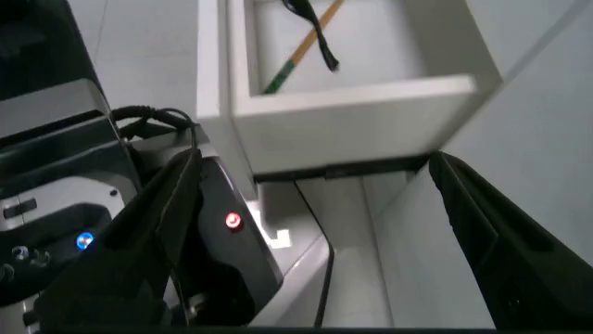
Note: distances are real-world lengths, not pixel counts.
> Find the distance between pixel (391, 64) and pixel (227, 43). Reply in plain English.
The distance from pixel (391, 64) to pixel (227, 43) is 0.260 m.
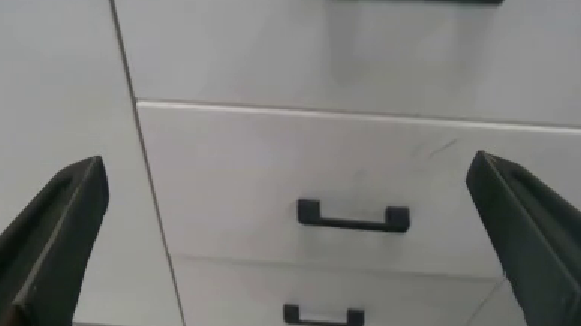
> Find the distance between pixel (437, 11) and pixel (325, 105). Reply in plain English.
The distance from pixel (437, 11) to pixel (325, 105) is 0.105 m.
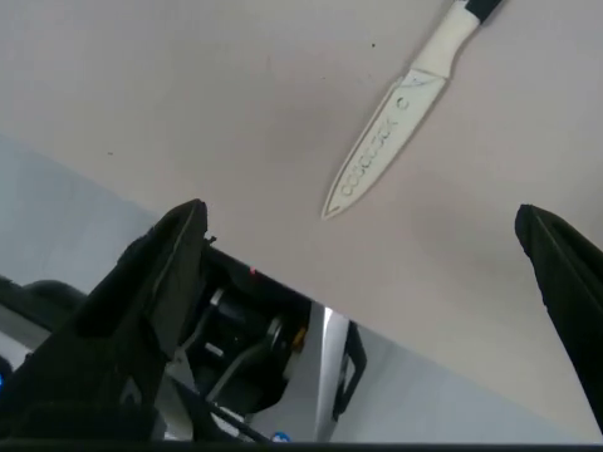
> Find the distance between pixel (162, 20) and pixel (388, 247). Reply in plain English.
The distance from pixel (162, 20) to pixel (388, 247) is 0.240 m.
